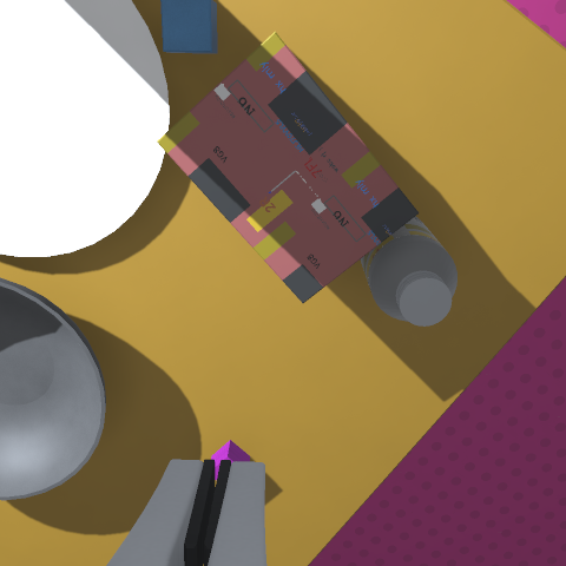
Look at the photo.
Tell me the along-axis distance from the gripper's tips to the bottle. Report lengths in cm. 24.0 centimeters
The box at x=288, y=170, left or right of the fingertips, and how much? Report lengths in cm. Right 1.1 centimeters
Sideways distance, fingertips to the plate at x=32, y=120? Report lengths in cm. Left 17.0 centimeters
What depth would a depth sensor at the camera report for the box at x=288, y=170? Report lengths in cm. 34.3 centimeters
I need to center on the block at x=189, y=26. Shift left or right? Left
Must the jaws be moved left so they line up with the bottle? Nope
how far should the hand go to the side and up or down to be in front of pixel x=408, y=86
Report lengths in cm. Right 9.4 centimeters, up 7.4 centimeters
